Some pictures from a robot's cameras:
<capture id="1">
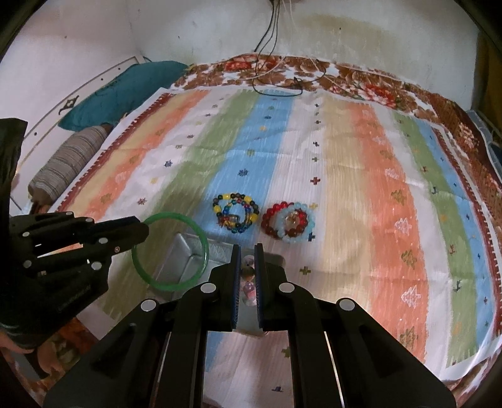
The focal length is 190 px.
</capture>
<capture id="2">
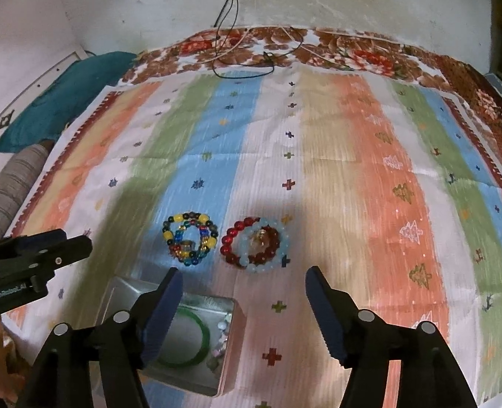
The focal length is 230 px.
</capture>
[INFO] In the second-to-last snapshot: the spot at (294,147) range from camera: 41.2 cm
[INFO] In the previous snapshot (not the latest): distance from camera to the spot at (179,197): 35.6 cm
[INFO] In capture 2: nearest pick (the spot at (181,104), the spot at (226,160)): The spot at (226,160)
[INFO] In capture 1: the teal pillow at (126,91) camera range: 61.9 cm
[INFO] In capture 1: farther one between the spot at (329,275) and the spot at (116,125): The spot at (116,125)
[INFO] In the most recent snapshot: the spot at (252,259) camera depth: 27.0 cm
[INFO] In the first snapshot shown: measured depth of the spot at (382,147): 40.5 cm
